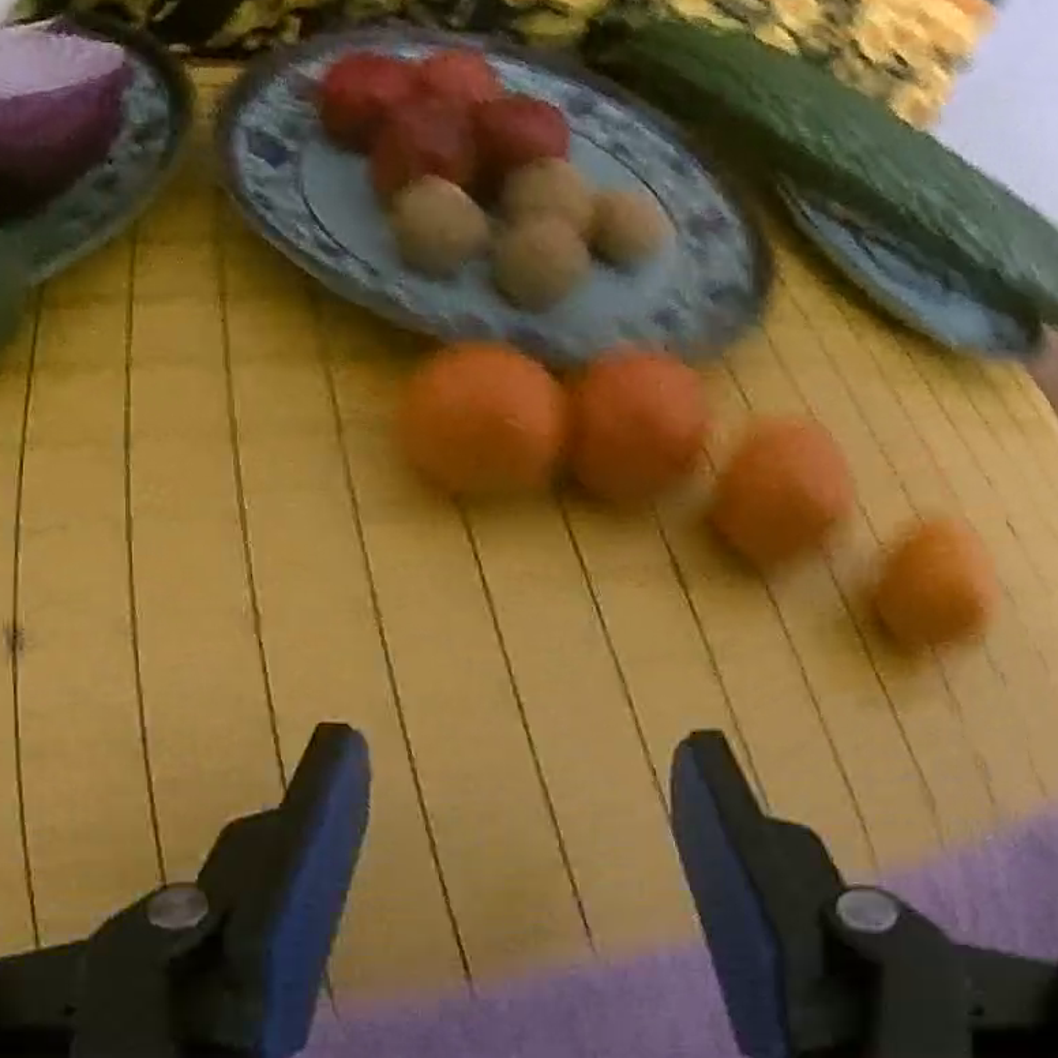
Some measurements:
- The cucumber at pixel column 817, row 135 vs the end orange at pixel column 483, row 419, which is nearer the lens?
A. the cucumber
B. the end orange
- B.
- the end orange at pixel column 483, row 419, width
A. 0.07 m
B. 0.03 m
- B.
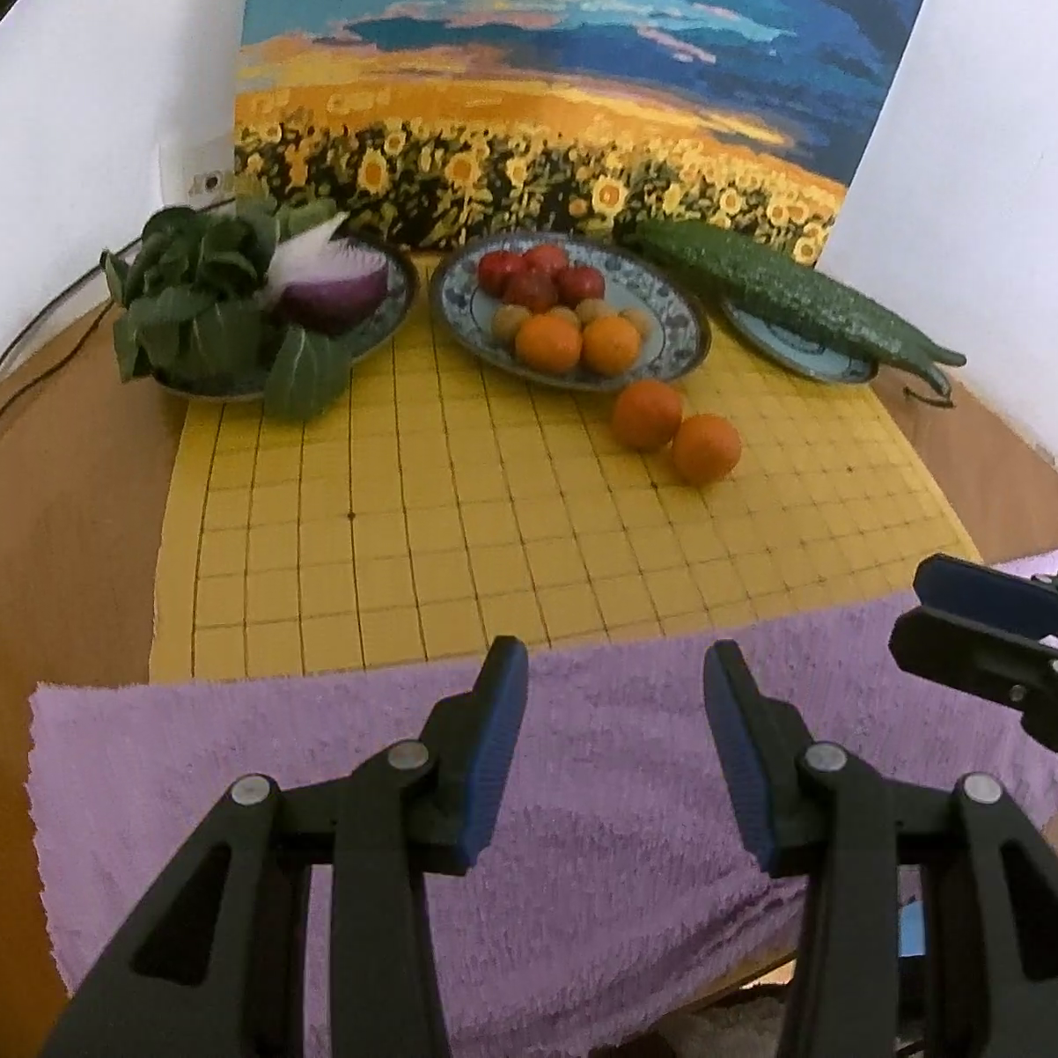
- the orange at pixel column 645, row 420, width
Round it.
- 0.03 m
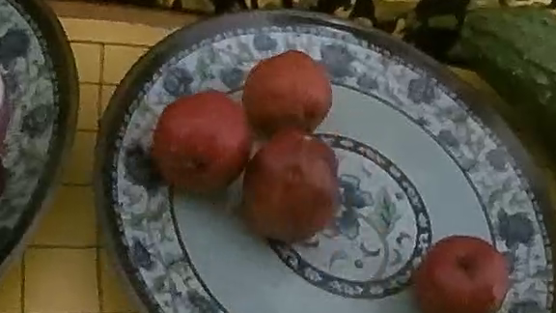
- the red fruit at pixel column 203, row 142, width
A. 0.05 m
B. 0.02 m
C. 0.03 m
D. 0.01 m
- C.
